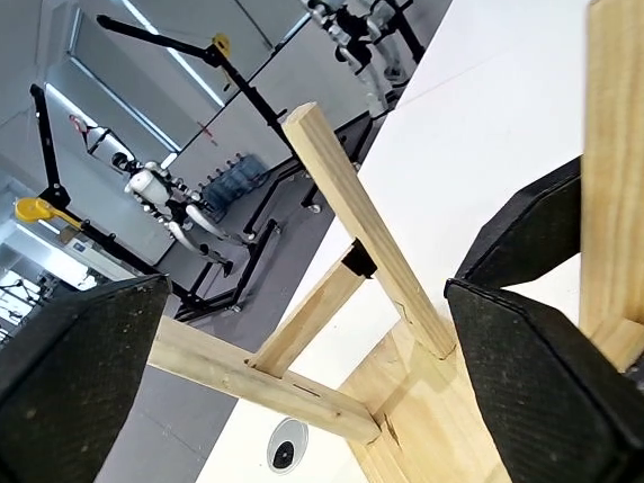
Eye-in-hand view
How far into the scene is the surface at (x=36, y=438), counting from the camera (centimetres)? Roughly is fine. 5
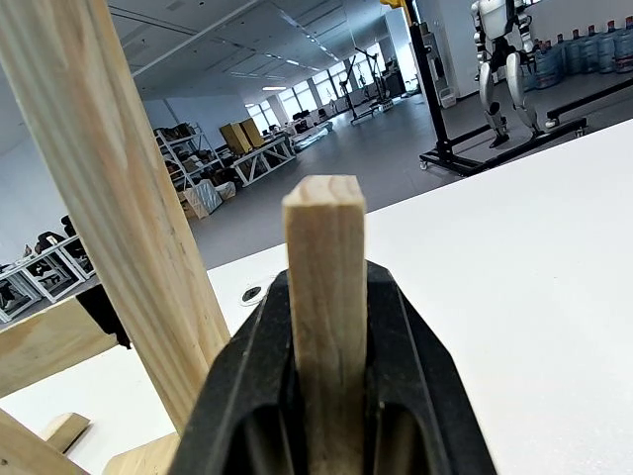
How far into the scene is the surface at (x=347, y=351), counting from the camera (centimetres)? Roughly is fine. 6
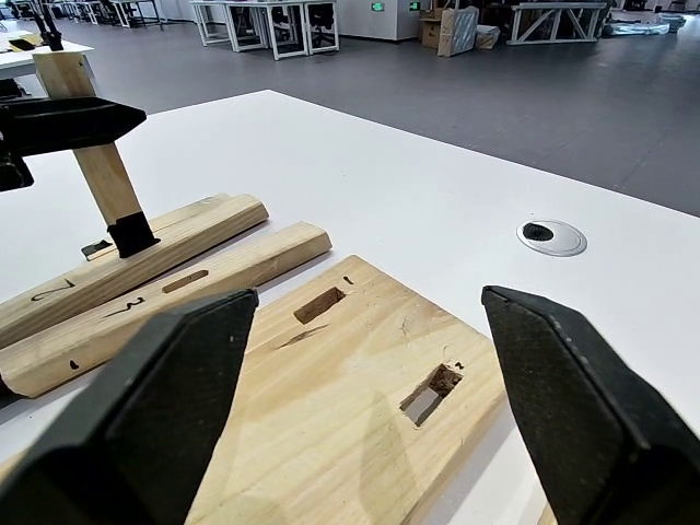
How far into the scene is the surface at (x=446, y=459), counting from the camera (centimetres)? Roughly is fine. 14
